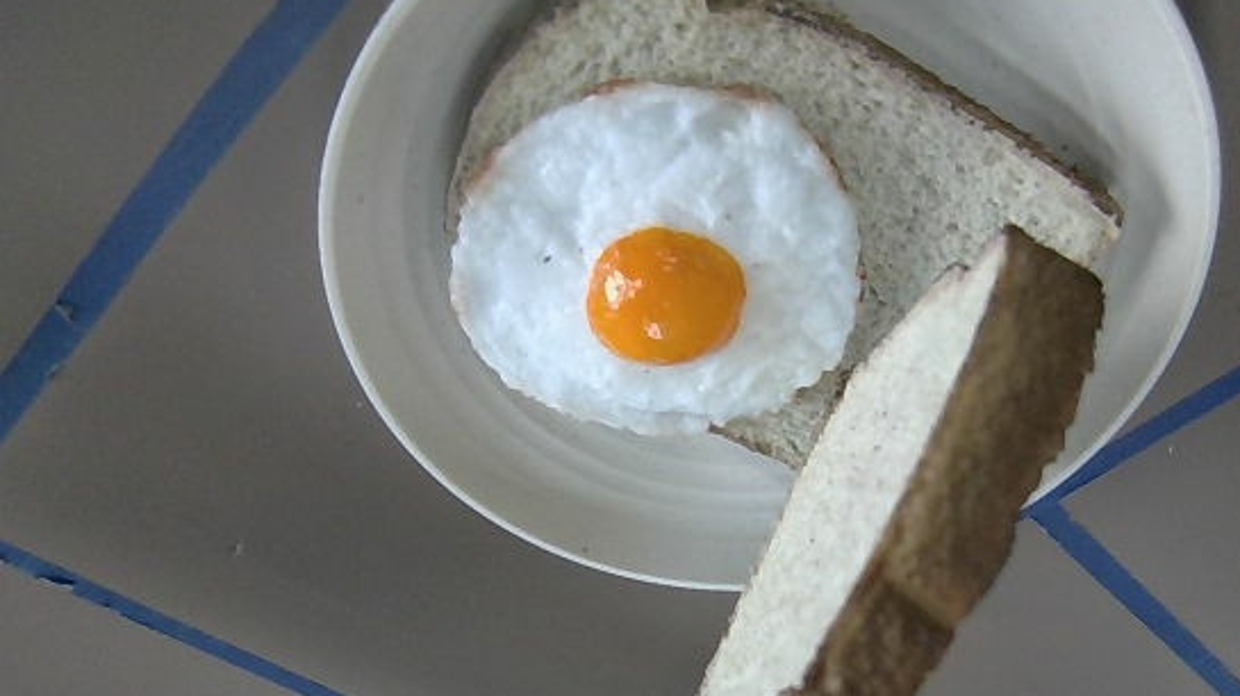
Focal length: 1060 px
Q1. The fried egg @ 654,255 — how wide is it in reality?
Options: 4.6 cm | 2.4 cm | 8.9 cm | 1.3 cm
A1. 8.9 cm

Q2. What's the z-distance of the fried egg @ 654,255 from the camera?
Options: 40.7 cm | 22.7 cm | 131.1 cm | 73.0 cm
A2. 22.7 cm

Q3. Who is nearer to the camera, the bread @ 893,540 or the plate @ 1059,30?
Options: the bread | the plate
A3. the bread

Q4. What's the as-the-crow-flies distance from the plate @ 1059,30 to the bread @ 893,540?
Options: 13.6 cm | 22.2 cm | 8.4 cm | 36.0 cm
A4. 13.6 cm

